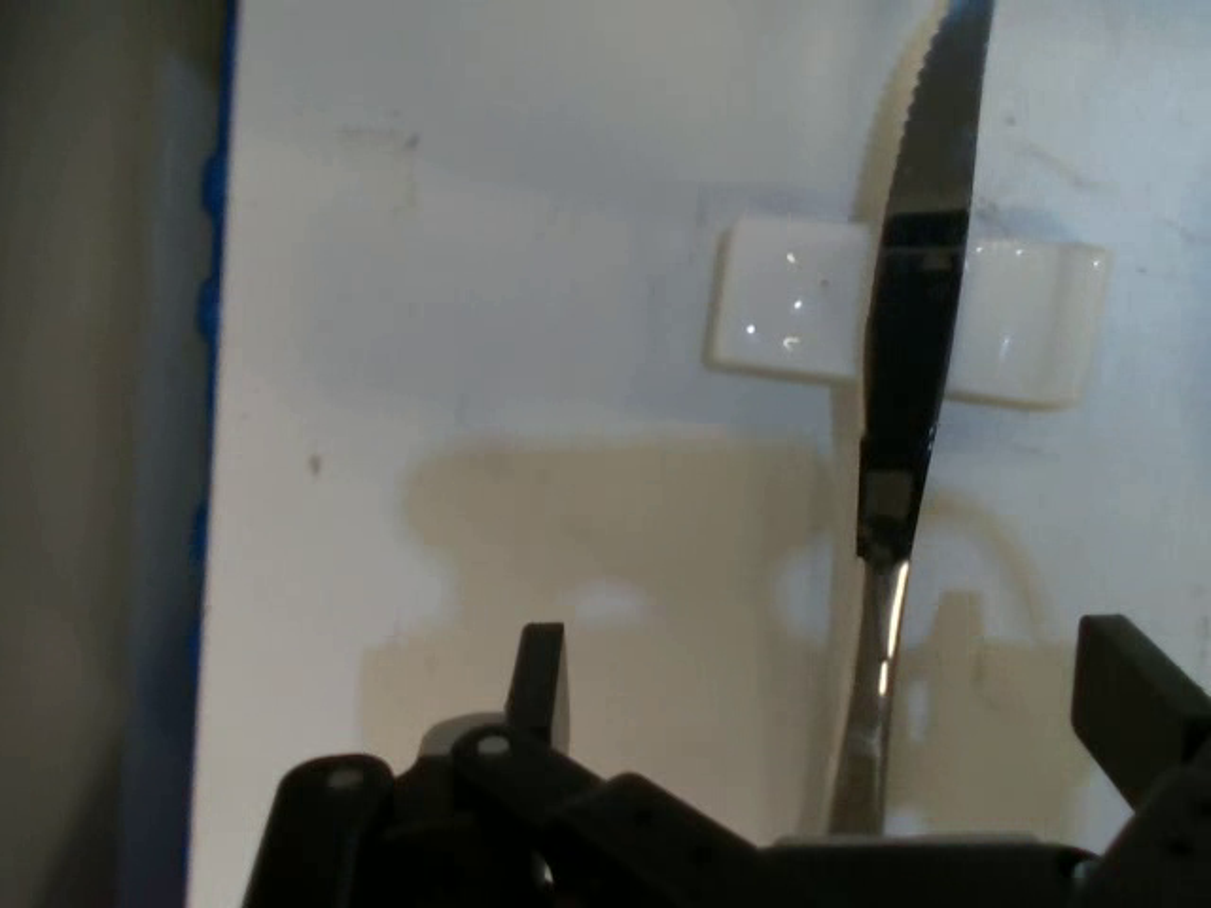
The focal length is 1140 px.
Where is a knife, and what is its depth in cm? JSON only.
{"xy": [922, 246], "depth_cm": 22.2}
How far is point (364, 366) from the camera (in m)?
0.271
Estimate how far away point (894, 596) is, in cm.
24.8
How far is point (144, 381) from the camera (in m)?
0.603
